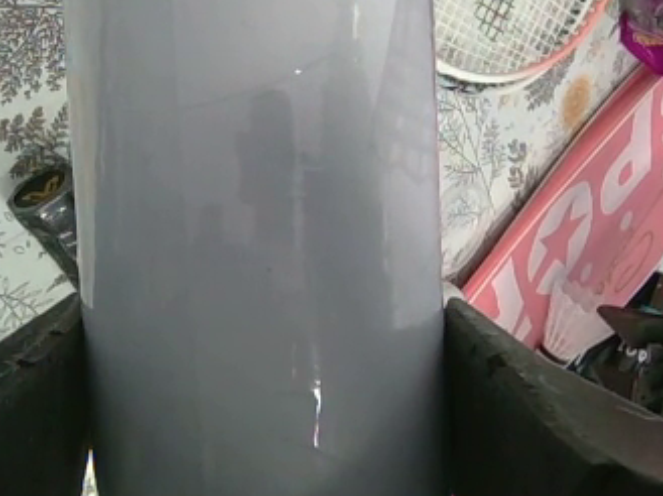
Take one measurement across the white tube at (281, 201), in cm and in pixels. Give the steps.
True size ≈ 5.5 cm
Endpoints: (76, 209), (435, 196)
Size in the image = sqrt((435 - 76)^2 + (209 - 196)^2) = 359 px
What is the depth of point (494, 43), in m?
0.480
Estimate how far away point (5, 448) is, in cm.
9.5
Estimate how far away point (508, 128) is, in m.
0.551
